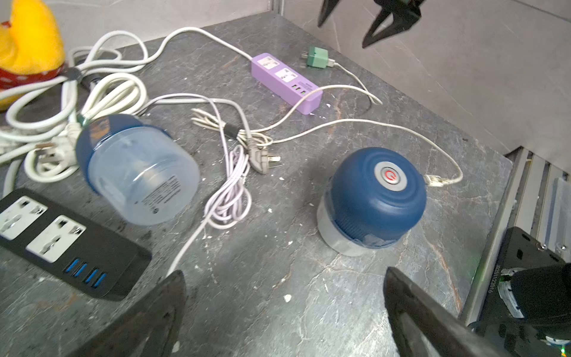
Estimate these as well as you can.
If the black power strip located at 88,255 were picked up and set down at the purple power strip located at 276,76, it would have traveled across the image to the right.
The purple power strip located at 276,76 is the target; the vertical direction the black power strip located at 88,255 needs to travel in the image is up.
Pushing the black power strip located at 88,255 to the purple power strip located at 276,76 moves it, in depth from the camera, farther
